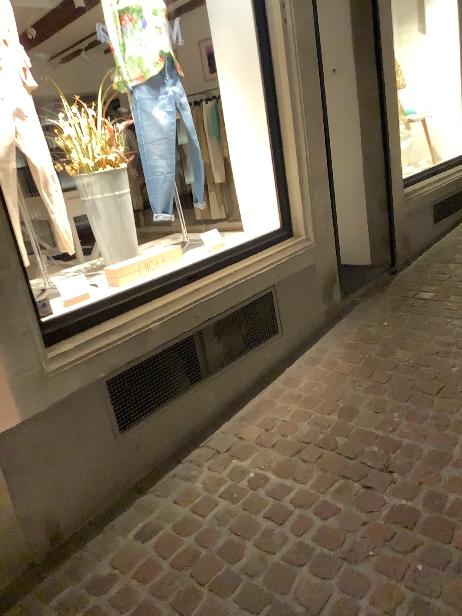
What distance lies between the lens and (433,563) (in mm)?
1508

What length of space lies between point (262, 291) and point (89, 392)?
109 cm

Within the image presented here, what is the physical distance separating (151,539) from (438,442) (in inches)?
44.6

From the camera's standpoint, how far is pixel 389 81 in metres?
3.53

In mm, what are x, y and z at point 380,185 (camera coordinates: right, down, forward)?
(1077, -831, 3662)

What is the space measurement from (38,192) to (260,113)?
1316 mm

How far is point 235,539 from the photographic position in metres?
1.74

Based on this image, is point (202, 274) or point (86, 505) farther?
point (202, 274)

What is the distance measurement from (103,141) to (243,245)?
90cm

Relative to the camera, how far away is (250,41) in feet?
9.24

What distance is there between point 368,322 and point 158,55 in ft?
6.23

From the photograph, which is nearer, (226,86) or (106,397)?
(106,397)

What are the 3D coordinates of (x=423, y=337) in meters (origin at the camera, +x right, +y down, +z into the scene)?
(1.03, 0.19, 2.73)

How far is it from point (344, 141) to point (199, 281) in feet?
6.34

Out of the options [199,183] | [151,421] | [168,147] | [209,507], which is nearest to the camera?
[209,507]

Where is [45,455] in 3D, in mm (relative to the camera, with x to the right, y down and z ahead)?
(-657, 548, 1824)

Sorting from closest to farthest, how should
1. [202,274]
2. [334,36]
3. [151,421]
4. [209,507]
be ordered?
[209,507]
[151,421]
[202,274]
[334,36]

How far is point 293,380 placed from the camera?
2.63 m

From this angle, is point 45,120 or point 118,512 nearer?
point 118,512

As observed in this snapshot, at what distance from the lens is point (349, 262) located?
3998mm

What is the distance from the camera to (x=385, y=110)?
3525mm

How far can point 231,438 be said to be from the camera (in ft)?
7.49

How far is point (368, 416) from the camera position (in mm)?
2227
